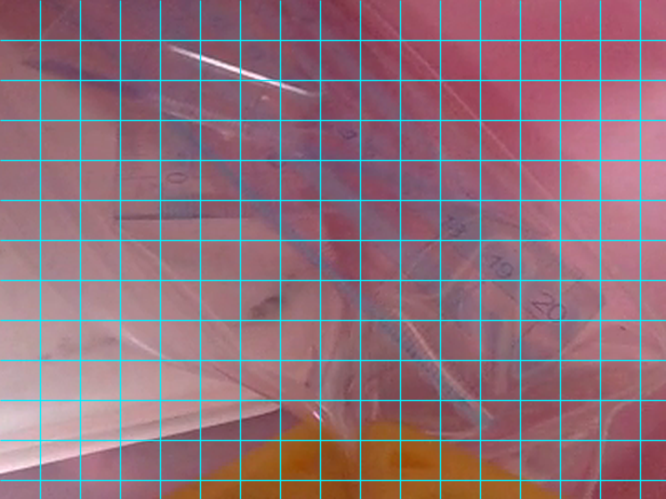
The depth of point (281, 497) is 76 mm.
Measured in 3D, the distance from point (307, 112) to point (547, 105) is 84 mm.
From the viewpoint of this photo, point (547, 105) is 238 mm away.
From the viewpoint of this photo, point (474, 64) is 237 mm away.
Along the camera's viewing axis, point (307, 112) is 209 mm out.
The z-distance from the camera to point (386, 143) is 211 mm.
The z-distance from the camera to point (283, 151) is 201 mm.
